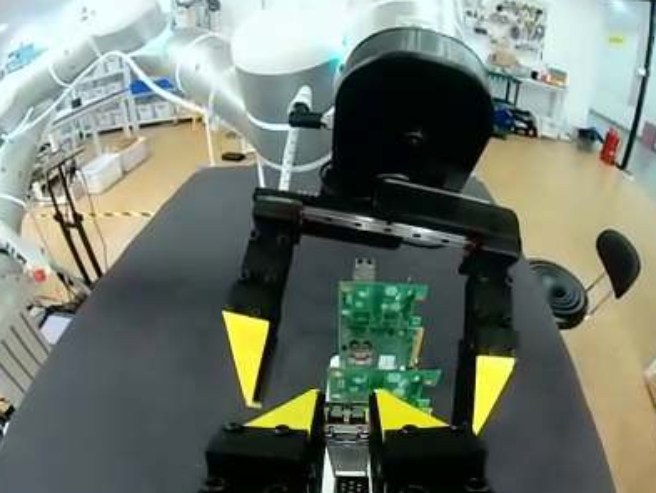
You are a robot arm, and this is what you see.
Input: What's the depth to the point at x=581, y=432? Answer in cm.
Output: The point at x=581, y=432 sits about 25.9 centimeters away.
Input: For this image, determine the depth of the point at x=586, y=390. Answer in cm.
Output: I'd say 99.6 centimeters.
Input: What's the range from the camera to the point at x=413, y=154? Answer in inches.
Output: 5.7 inches from the camera.
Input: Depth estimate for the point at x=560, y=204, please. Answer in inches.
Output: Around 85.4 inches.
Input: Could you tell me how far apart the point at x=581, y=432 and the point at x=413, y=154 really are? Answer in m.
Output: They're about 0.343 meters apart.
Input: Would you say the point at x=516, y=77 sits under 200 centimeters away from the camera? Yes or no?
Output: No.
